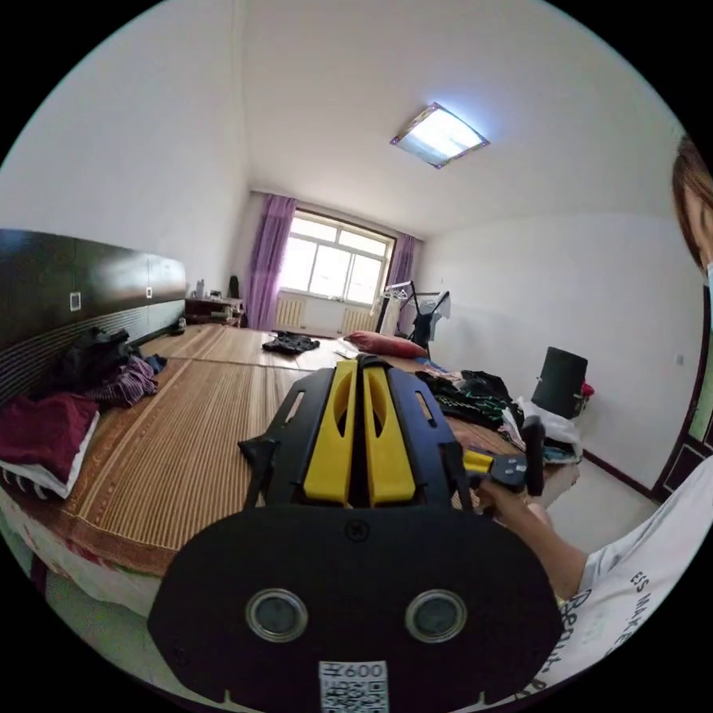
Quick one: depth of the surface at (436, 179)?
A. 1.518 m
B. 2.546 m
B.
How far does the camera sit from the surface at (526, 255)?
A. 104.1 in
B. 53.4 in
A.
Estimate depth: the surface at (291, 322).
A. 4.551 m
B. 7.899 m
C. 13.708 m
A.
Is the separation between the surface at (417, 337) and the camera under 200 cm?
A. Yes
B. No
B.
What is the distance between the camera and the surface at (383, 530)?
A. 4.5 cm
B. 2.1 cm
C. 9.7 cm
A.
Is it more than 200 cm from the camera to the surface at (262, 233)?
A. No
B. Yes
B.
